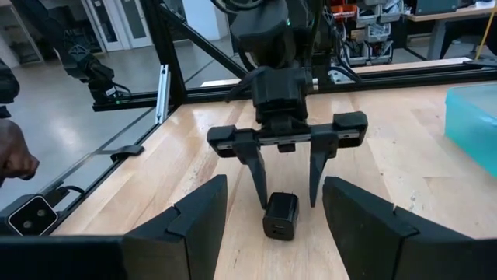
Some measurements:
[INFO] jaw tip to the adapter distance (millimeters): 156
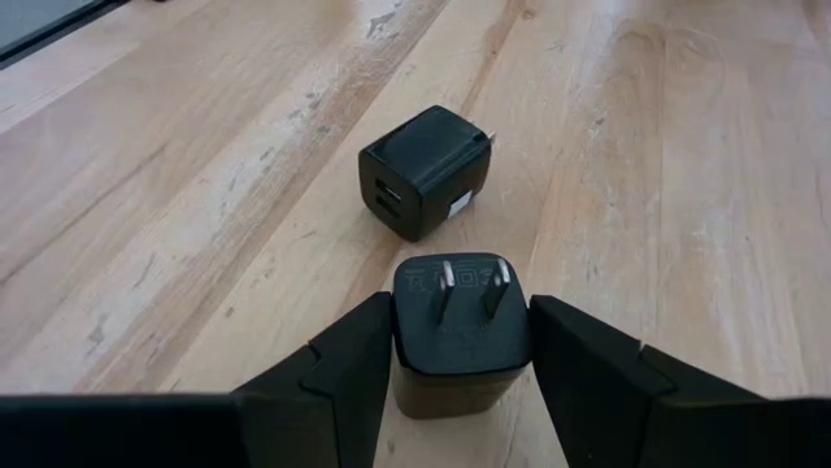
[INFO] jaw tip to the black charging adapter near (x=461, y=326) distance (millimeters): 14
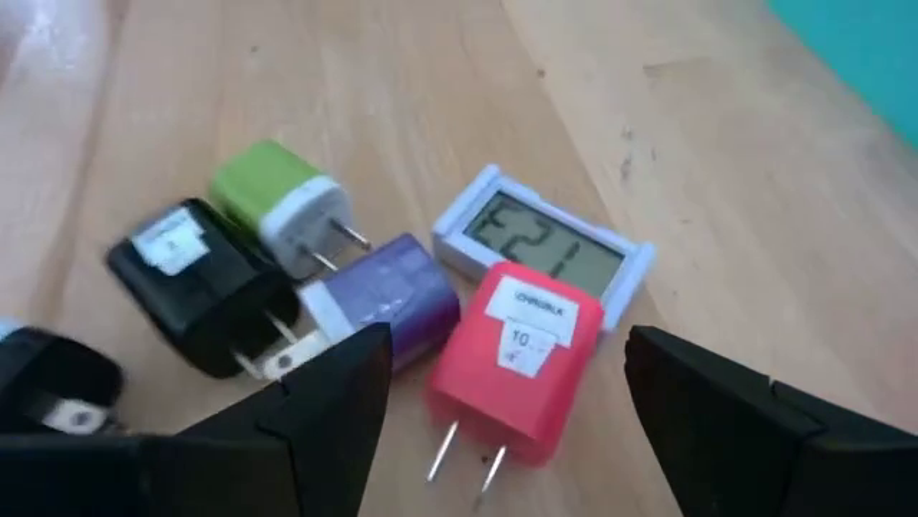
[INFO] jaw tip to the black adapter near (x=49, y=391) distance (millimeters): 110
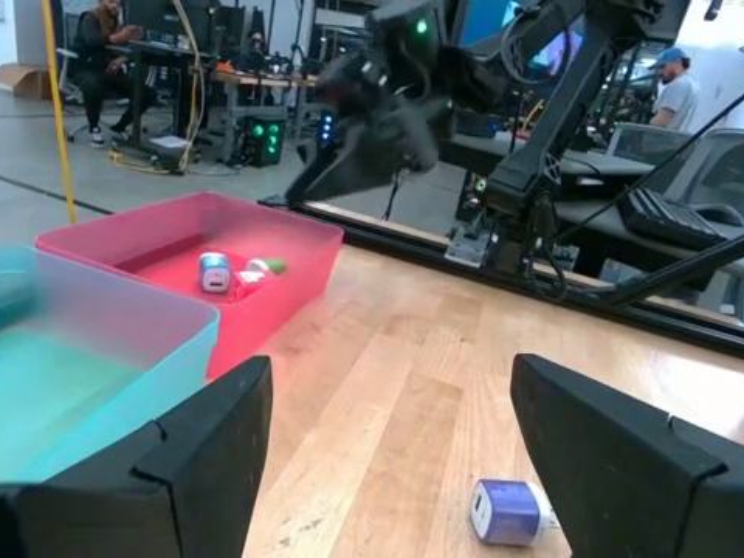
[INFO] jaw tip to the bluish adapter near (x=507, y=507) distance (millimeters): 215
